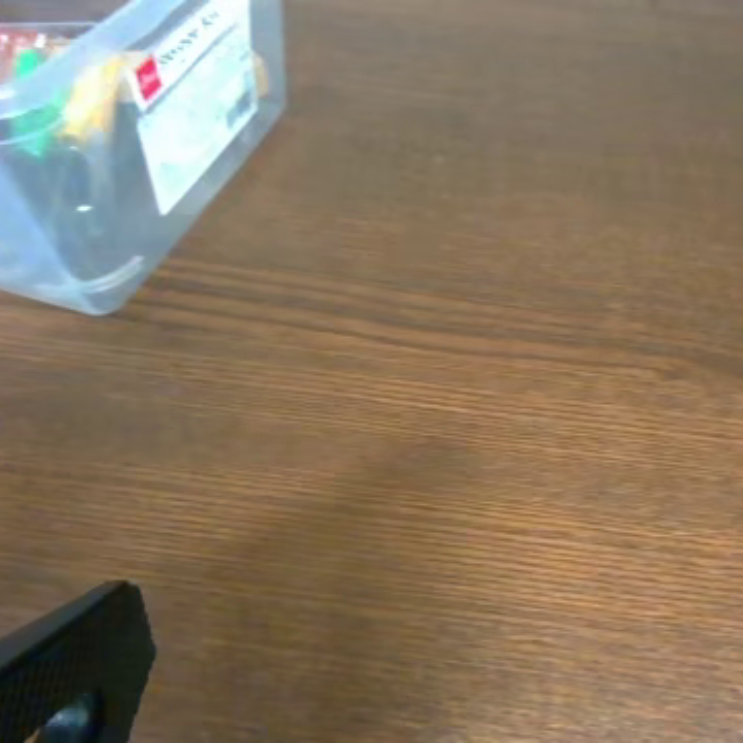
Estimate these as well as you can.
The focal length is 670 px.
Question: What is the current distance between the fingertips and the container at 23,188? Roughly is fine.
Answer: about 19 centimetres

